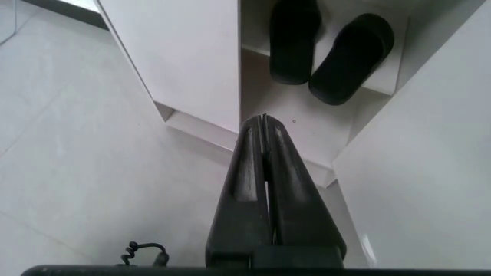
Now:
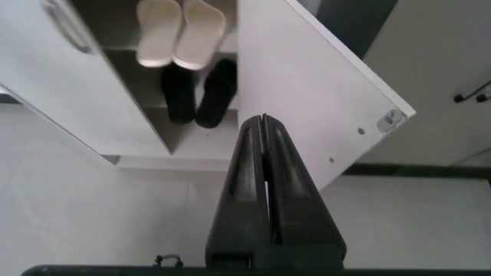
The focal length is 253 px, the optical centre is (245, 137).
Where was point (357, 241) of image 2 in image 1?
out of view
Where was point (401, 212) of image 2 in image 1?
out of view
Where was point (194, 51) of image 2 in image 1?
out of view
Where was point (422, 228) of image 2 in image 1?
out of view
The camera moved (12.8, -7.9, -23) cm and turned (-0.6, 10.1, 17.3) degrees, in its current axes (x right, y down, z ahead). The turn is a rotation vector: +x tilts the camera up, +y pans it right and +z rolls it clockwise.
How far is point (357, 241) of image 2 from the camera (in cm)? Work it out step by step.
Same point in image 1: out of view, so can't triangulate
Estimated depth ≈ 87.2 cm
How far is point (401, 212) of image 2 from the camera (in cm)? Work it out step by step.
Same point in image 1: out of view, so can't triangulate
Estimated depth ≈ 91.3 cm
